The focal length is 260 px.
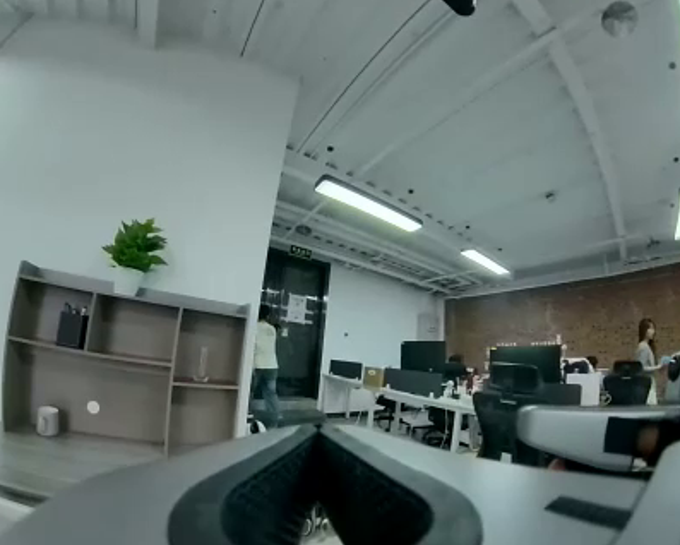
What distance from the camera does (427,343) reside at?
2.70 meters

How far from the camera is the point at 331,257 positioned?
4532 millimetres

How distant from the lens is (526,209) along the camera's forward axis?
2761mm

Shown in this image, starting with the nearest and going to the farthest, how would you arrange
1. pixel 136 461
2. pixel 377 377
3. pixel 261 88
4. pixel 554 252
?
pixel 136 461 → pixel 261 88 → pixel 377 377 → pixel 554 252

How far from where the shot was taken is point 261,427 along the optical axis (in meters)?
1.96

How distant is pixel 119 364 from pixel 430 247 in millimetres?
4073

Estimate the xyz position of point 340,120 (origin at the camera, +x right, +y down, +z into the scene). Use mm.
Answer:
(14, -1203, 1923)

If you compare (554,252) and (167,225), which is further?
(554,252)

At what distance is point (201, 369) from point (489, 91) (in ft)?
7.69

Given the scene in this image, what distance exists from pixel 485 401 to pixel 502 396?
140mm

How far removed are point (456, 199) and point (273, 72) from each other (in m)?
2.24

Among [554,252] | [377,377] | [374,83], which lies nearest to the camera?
[374,83]

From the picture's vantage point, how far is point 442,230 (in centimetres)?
339.6

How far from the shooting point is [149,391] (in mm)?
766

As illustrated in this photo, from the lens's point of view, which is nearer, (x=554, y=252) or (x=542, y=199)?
(x=542, y=199)

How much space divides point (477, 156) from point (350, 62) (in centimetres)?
137.6

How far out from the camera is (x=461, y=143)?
2019 mm

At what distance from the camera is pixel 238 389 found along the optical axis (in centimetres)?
85.3

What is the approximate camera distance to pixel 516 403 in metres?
1.20

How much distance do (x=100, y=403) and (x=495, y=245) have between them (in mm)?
4646

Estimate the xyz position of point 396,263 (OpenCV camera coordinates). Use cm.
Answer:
(104.6, -18.1, 475.9)

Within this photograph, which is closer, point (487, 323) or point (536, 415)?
point (536, 415)

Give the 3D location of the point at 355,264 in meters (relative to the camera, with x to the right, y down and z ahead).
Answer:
(0.277, -0.141, 4.624)
